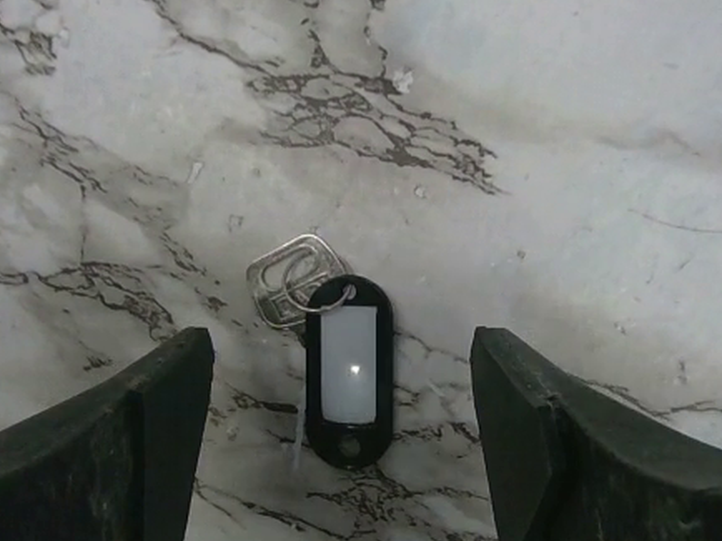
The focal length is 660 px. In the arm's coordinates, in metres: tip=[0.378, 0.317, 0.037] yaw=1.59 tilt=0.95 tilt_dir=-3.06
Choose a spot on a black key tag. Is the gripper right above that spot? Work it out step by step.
Black key tag: pixel (351, 335)
Going straight down, the gripper lands at: (348, 336)
Error right in the image ≈ 0.000 m
Error up in the image ≈ 0.000 m
Image right, in the arm's axes = (cos(yaw), sin(yaw)) = (cos(1.59), sin(1.59)) = (-0.019, 1.000)
Image up, in the arm's axes = (-sin(yaw), cos(yaw)) = (-1.000, -0.019)
Move = error right × image right + error up × image up = 0.000 × (-0.019, 1.000) + 0.000 × (-1.000, -0.019) = (0.000, 0.000) m
Target = tip + move = (0.378, 0.317) + (0.000, 0.000) = (0.378, 0.317) m
Distance to move = √(0.000² + 0.000²) = 0.000 m
Lined up (within 0.02 m)? 0.000 < 0.02, so yes
